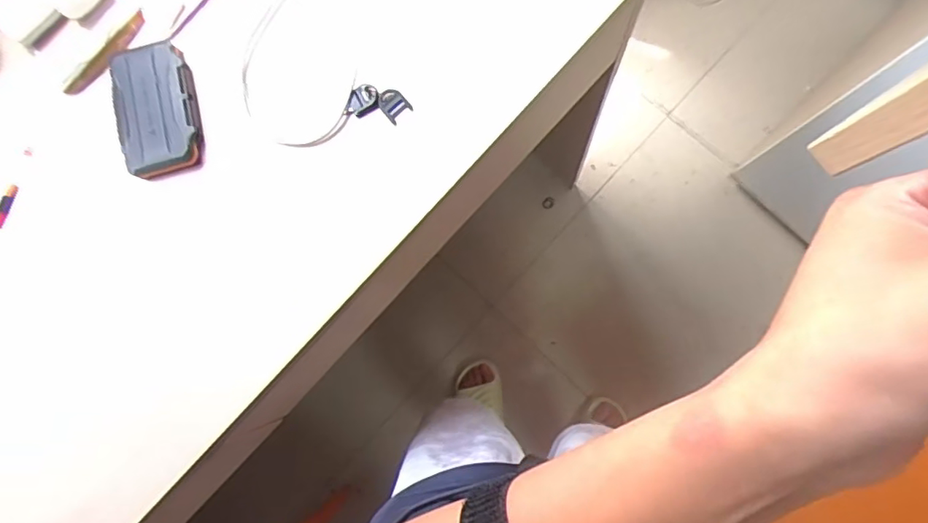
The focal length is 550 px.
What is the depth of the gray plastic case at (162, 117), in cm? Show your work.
Opposite edges: (143, 46), (169, 174)
True size ≈ 12.9 cm
Apparent size = √((169 - 143)² + (174 - 46)²) = 131 px
Depth = focal length · true size / apparent size = 550 · 12.9 / 131 = 54.2 cm
